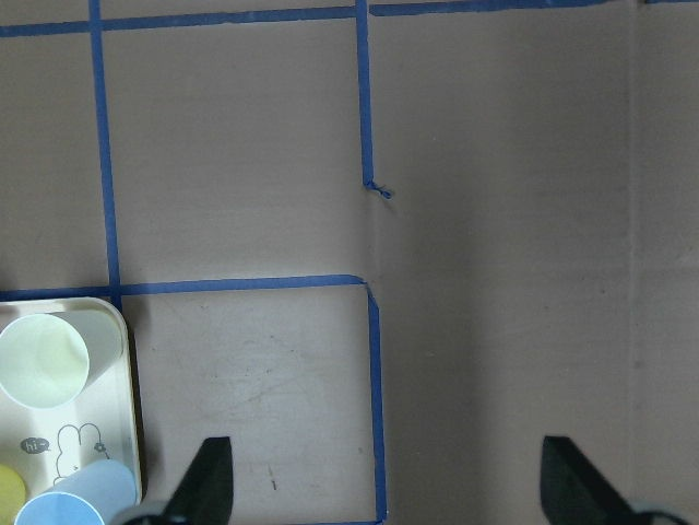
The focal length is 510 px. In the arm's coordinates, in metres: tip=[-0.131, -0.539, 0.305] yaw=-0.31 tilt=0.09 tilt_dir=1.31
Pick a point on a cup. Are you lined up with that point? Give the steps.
Cup: at (55, 354)
Where the gripper would land: (370, 317)
Error right in the image ~ -0.298 m
Error up in the image ~ -0.030 m
Image right, in the arm's axes = (cos(yaw), sin(yaw)) = (cos(-0.31), sin(-0.31)) = (0.952, -0.305)
Image up, in the arm's axes = (-sin(yaw), cos(yaw)) = (0.305, 0.952)
Move = error right * image right + error up * image up = -0.298 * (0.952, -0.305) + (-0.030) * (0.305, 0.952) = (-0.293, 0.062) m
Goal = tip + move = (-0.131, -0.539) + (-0.293, 0.062) = (-0.424, -0.477) m
Distance to move = sqrt((-0.293)**2 + 0.062**2) = 0.299 m
Lined up (within 0.02 m)? 0.299 >= 0.02, so no
